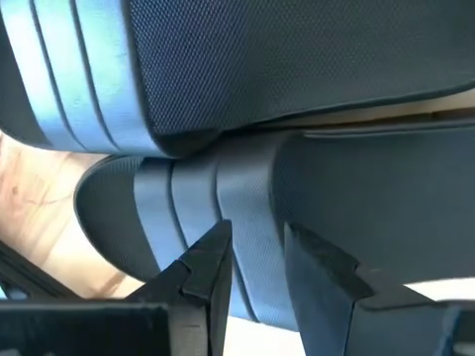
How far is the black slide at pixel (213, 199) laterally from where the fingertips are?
Something like 1.9 cm left.
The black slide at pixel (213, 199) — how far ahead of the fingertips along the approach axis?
It's 2.7 cm.
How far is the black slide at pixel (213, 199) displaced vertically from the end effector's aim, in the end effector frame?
The black slide at pixel (213, 199) is 0.2 cm up.
